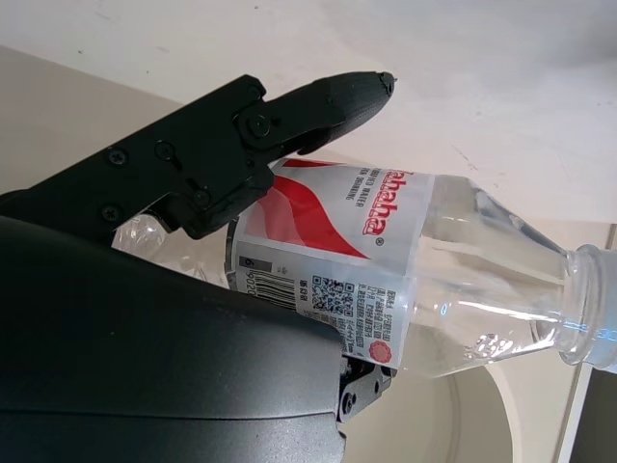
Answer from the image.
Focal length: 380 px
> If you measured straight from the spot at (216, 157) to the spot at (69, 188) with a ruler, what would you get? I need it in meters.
0.028 meters.
